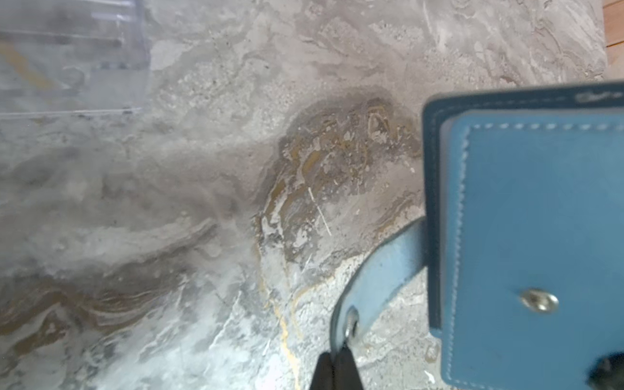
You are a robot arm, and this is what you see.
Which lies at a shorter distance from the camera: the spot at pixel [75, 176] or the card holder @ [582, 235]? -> The card holder @ [582, 235] is nearer.
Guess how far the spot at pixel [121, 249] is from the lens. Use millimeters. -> The spot at pixel [121, 249] sits about 119 millimeters away.
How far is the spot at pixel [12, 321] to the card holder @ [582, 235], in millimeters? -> Around 161 millimeters.
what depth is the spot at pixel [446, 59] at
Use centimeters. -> I'd estimate 21.6 centimeters.
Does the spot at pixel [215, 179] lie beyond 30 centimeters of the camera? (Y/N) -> N
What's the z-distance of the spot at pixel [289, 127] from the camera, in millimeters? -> It's about 153 millimeters away.
